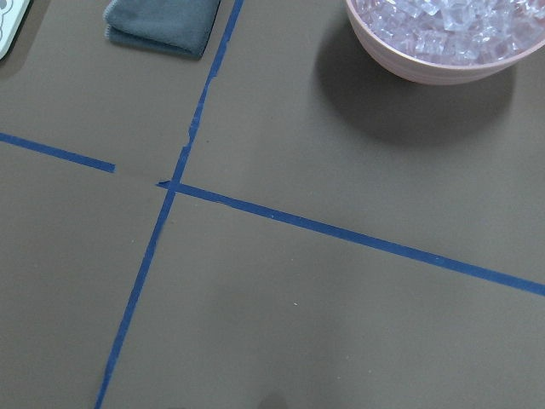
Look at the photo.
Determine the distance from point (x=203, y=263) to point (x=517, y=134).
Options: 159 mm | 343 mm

343 mm

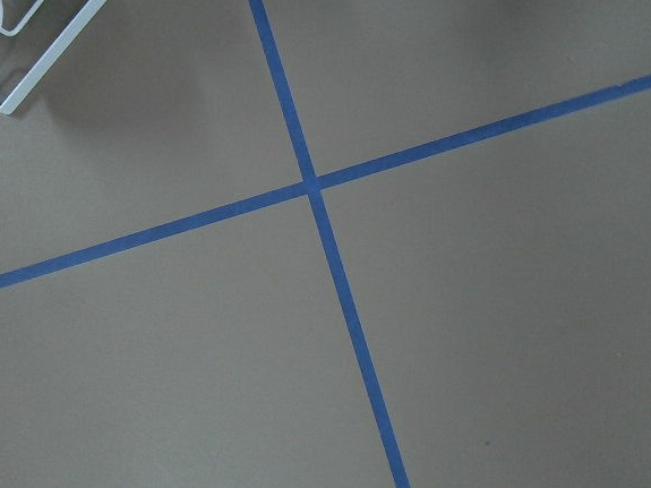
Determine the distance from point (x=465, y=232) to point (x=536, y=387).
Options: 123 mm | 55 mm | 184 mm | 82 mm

123 mm

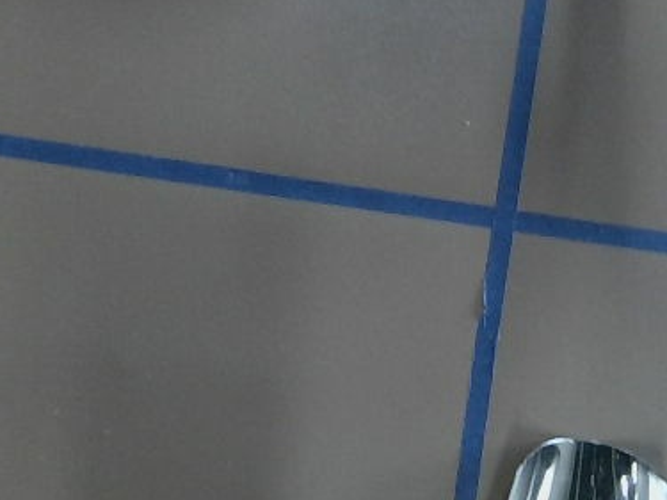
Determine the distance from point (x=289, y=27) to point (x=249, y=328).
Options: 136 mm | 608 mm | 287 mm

136 mm

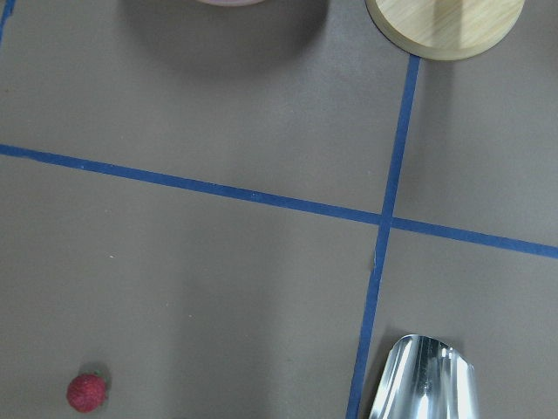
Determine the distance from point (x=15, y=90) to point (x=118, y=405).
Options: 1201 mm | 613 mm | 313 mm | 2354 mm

313 mm

